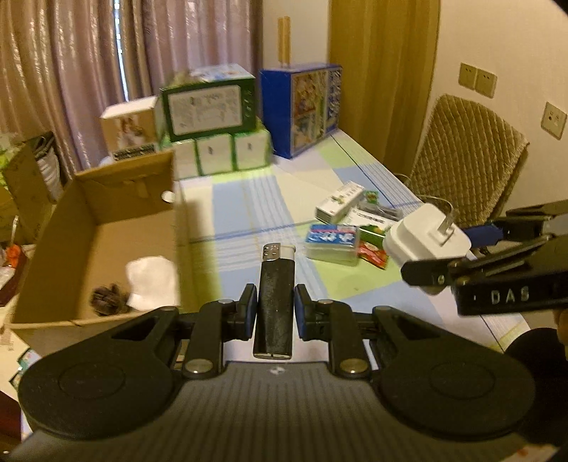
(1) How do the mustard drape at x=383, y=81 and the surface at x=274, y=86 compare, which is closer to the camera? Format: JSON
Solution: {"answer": "surface at x=274, y=86"}
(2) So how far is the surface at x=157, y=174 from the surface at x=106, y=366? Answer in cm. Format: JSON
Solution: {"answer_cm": 45.9}
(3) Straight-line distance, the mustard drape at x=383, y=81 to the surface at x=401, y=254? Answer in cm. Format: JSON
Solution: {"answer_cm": 89.0}
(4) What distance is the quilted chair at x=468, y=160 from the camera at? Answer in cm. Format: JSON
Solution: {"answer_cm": 74.3}
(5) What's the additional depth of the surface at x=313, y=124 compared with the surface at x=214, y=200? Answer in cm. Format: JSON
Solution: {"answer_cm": 15.7}
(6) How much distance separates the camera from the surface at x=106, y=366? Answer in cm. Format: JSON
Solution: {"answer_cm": 5.1}
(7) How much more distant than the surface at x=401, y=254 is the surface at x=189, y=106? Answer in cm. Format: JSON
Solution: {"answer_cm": 32.4}
